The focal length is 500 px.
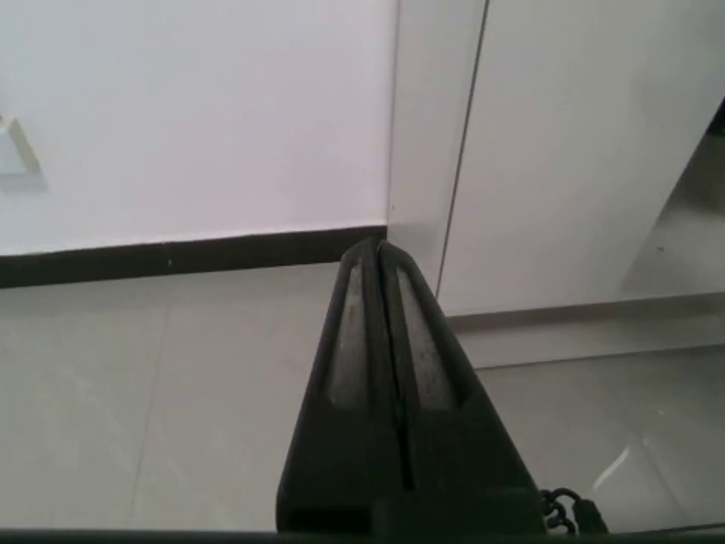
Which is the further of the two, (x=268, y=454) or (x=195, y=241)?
(x=195, y=241)

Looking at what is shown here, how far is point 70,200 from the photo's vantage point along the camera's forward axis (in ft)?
2.533

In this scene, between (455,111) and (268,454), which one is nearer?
(455,111)

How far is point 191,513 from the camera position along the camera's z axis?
615 millimetres

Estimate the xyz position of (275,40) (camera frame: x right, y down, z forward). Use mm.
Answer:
(-123, -323, 678)

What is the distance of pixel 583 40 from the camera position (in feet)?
1.483

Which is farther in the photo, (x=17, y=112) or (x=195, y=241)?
(x=195, y=241)

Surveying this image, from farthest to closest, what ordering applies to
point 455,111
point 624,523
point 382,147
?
point 382,147, point 624,523, point 455,111

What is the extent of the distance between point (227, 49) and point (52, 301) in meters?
0.542

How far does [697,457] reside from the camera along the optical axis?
72.6cm

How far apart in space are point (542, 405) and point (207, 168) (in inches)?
25.41

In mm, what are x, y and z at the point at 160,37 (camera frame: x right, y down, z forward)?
(-275, -319, 649)

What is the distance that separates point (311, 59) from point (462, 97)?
31.7 centimetres

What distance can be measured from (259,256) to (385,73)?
38.6 centimetres

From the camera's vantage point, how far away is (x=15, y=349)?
0.771 m

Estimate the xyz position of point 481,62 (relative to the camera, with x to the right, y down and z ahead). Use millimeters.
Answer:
(104, -187, 445)

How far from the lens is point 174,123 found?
0.726m

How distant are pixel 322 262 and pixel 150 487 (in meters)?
0.476

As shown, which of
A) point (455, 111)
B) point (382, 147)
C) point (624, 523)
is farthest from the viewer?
point (382, 147)

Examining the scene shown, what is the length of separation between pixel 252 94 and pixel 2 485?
64.8 cm

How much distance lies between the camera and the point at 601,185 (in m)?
0.573

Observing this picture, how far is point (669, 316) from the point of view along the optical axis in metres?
0.881

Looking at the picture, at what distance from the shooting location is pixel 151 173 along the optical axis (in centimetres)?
76.8
